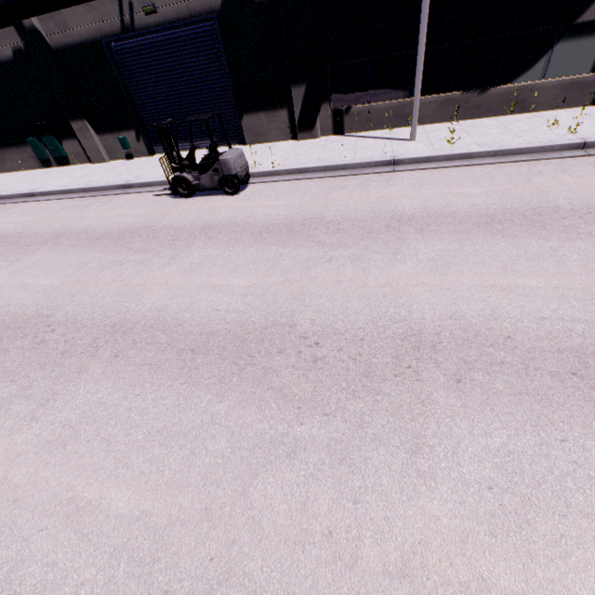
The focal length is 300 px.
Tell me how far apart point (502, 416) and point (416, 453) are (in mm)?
1065

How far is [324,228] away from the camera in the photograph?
23.2 feet

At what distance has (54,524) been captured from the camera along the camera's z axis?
10.0ft

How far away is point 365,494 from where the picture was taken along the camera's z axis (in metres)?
2.87

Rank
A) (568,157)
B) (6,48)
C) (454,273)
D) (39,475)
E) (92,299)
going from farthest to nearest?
(6,48) > (568,157) > (92,299) > (454,273) > (39,475)

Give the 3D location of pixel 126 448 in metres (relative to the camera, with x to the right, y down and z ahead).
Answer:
(-2.05, 1.81, 3.57)

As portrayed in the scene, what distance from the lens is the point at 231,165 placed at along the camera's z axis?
9.04m

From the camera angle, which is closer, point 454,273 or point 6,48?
point 454,273

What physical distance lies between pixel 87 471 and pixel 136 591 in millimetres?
1439

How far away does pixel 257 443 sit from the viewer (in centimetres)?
339

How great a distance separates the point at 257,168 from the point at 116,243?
5.29 metres

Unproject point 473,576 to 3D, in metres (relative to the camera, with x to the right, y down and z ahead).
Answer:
(1.39, 2.20, 2.34)

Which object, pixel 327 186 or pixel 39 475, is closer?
pixel 39 475

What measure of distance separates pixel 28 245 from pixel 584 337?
13002 mm

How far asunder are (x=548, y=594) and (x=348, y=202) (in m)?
7.53

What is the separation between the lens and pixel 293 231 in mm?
7207

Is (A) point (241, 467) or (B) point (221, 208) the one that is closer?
(A) point (241, 467)

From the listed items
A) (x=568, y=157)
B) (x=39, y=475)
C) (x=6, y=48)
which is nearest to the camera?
(x=39, y=475)

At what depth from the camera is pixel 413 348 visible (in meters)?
4.08

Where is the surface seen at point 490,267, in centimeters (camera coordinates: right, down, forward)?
(333, -52, 514)

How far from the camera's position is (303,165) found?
10.1 metres

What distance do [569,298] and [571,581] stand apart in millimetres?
3544

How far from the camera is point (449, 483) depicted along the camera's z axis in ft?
9.29
